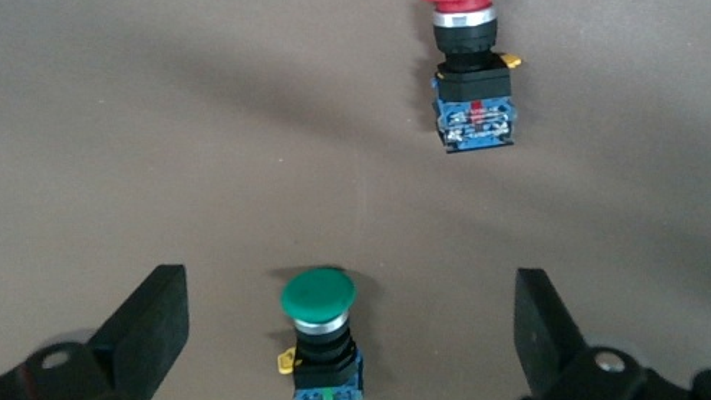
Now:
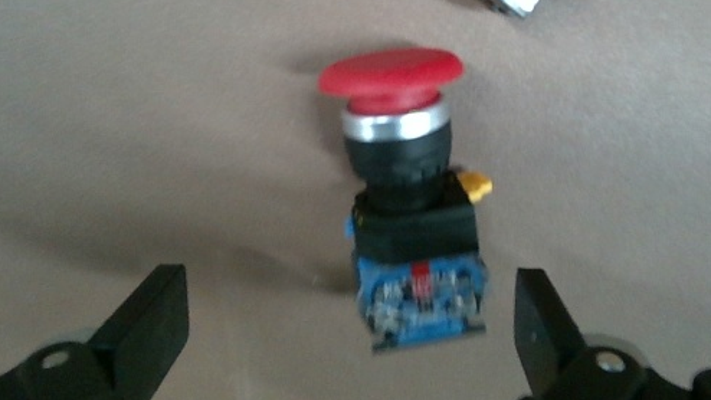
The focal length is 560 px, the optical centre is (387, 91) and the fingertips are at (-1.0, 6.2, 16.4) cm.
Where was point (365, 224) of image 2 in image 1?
[444, 78]
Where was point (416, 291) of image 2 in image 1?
[474, 118]
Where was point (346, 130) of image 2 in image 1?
[435, 22]
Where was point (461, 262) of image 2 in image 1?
[500, 102]
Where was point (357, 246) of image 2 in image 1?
[439, 92]
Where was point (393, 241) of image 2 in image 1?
[461, 86]
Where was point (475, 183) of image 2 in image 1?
[511, 59]
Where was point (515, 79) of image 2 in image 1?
out of view
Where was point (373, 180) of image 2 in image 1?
[450, 51]
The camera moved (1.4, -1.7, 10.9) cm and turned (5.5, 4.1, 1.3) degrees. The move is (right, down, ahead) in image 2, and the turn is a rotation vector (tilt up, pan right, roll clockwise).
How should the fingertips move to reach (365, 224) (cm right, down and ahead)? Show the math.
Same point in image 1: (444, 78)
Lens distortion: small
Corrected for the turn = (444, 78) rotated by (-5.5, -4.1, -1.3) degrees = (404, 131)
Parallax in y = 131 − 224 = -93 px
Pixels from centre = 131 − 91 = 40 px
Depth = (focal length × move down − pixels from centre × move ahead) ÷ parallax = (560 × (-1.7) − 40 × 10.9) ÷ (-93) = (-952 − 436) ÷ (-93) = -1388 ÷ (-93) = 14.9 cm
Right of the camera = (x − centre x) × depth ÷ focal length = (365 − 387) × 14.9 ÷ 560 = -0.6 cm
Down from the camera = (y − centre y) × depth ÷ focal length = (224 − 91) × 14.9 ÷ 560 = 3.5 cm
From the fingertips = (right, down, depth) − fingertips = (-0.6, 3.5, 14.9) − (-1.0, 6.2, 16.4) = (0.4, -2.7, -1.5) cm
Between the fingers? no
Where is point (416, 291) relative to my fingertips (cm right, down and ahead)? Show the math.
Same point in image 1: (474, 118)
Lens distortion: small
Corrected for the turn = (474, 118) rotated by (-5.5, -4.1, -1.3) degrees = (435, 170)
Parallax in y = 170 − 291 = -121 px
Pixels from centre = 170 − 91 = 79 px
Depth = (focal length × move down − pixels from centre × move ahead) ÷ parallax = (560 × (-1.7) − 79 × 10.9) ÷ (-121) = (-952 − 861.1) ÷ (-121) = -1813.1 ÷ (-121) = 15.0 cm
Right of the camera = (x − centre x) × depth ÷ focal length = (416 − 387) × 15.0 ÷ 560 = 0.8 cm
Down from the camera = (y − centre y) × depth ÷ focal length = (291 − 91) × 15.0 ÷ 560 = 5.4 cm
From the fingertips = (right, down, depth) − fingertips = (0.8, 5.4, 15.0) − (-1.0, 6.2, 16.4) = (1.8, -0.8, -1.4) cm
Between the fingers? yes
